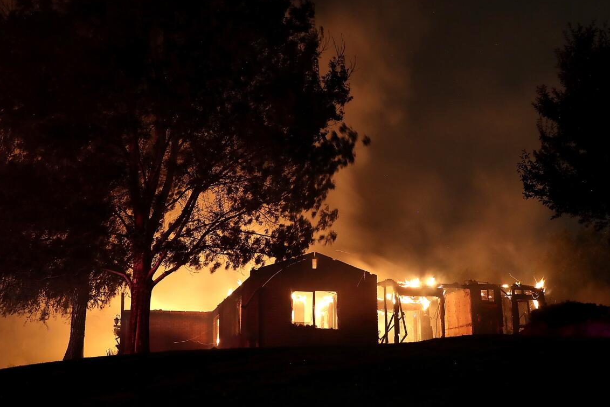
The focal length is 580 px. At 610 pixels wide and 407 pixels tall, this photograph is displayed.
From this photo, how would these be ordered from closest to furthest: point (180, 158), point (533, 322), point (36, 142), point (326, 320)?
point (36, 142) → point (180, 158) → point (533, 322) → point (326, 320)

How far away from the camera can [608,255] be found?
2372 inches

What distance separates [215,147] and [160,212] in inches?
105

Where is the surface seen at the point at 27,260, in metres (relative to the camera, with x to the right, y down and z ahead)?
(-8.05, 1.66, 16.61)

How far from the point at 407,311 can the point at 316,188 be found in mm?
25386

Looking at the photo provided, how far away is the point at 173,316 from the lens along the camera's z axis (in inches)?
1895

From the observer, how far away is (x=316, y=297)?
37297 mm

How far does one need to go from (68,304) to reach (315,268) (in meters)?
13.5

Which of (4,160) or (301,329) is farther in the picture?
(301,329)

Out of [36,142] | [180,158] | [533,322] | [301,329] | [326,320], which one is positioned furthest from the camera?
[326,320]

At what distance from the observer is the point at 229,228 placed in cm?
1924

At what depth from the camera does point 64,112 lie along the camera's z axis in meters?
16.0

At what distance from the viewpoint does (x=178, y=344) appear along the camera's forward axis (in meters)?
47.5

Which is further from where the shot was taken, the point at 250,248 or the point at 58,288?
the point at 58,288

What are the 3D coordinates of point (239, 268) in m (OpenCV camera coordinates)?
(-2.21, 2.19, 19.45)

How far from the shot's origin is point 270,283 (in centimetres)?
3262

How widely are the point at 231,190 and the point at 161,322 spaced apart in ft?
102

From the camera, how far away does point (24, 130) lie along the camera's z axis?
16191mm

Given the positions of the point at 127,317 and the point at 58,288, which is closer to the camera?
the point at 58,288

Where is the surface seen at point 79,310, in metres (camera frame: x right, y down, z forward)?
(-10.37, 4.91, 26.37)

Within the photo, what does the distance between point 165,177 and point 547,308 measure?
15.5 m

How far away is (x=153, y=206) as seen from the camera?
59.5 ft

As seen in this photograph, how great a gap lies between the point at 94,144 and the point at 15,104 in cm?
246
